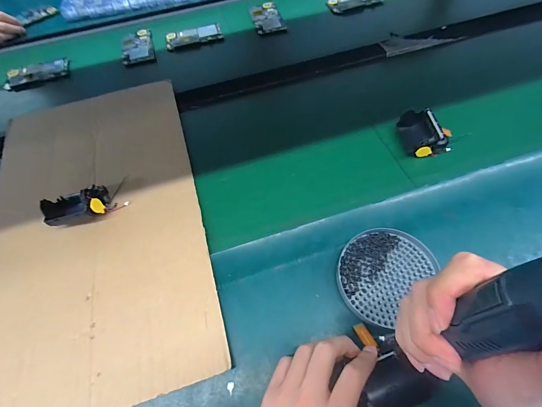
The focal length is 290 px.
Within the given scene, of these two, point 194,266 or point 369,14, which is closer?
point 194,266

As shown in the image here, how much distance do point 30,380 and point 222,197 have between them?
30.0 cm

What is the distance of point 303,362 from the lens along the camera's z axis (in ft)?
0.886

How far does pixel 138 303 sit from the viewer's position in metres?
0.353

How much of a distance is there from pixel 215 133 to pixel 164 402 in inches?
17.11

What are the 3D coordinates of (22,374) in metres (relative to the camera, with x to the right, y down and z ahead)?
(-0.273, 0.188, 0.320)

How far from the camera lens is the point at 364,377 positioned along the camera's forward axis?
251mm

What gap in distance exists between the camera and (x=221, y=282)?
35.9 centimetres

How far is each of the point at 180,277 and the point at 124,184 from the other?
0.599 feet

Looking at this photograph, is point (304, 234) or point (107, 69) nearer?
point (304, 234)

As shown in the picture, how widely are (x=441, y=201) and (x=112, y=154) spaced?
50.7cm

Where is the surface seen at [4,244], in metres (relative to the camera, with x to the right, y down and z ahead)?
(-0.375, 0.058, 0.410)

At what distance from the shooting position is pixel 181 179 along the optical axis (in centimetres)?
44.8

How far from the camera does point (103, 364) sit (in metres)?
0.315

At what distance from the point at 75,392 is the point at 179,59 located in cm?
62.0

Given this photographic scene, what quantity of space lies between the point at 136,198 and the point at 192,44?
401 mm

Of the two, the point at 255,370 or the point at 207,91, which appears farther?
the point at 207,91

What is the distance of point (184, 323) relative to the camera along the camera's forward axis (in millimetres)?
332

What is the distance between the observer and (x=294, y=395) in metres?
0.252

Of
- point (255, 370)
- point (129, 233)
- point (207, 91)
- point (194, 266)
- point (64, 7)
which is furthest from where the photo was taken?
point (64, 7)

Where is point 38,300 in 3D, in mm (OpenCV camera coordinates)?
(-292, 121, 366)

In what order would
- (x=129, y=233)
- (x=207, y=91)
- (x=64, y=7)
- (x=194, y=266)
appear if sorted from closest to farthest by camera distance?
1. (x=194, y=266)
2. (x=129, y=233)
3. (x=207, y=91)
4. (x=64, y=7)

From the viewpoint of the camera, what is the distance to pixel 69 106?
20.48 inches
